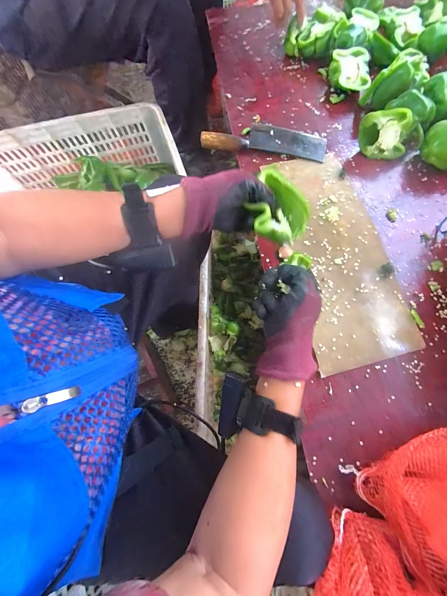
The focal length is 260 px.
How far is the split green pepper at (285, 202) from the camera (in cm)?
36.1
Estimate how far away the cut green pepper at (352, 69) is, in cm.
58.1
